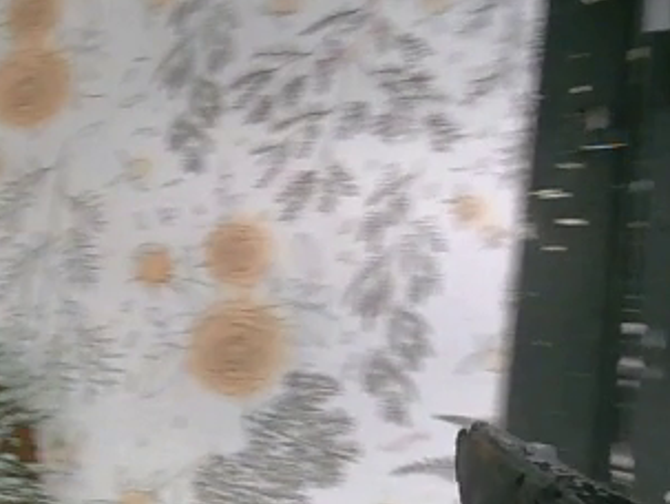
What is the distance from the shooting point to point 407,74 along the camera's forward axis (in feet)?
1.275

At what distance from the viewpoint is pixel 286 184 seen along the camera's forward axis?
0.380 meters

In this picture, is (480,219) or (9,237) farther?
(9,237)

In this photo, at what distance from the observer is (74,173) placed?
0.397 m

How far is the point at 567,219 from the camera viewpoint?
36.1 cm

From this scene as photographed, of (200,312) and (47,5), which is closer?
(200,312)

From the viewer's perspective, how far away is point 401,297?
0.358 meters

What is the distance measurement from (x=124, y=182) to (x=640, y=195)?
21.8cm

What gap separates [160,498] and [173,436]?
0.086 feet

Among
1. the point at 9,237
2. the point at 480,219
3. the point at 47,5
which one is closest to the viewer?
the point at 480,219

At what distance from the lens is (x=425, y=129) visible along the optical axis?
0.379 meters

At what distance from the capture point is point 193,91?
401 millimetres

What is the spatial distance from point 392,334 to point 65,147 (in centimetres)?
17.9

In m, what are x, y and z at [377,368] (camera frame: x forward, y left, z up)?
(0.350, -0.016, -0.047)

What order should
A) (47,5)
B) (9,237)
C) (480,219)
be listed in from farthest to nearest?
1. (47,5)
2. (9,237)
3. (480,219)

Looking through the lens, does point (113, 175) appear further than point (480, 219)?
Yes

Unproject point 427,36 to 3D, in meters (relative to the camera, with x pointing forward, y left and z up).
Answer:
(0.393, -0.039, 0.093)

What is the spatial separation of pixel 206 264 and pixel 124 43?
0.122m

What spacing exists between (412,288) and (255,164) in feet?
0.294

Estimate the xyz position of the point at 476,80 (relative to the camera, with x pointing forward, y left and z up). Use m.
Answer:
(0.383, -0.059, 0.072)

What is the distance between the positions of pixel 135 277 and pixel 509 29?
193 millimetres

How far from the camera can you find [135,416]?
0.357 metres

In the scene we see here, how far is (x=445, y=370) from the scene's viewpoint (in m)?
0.346
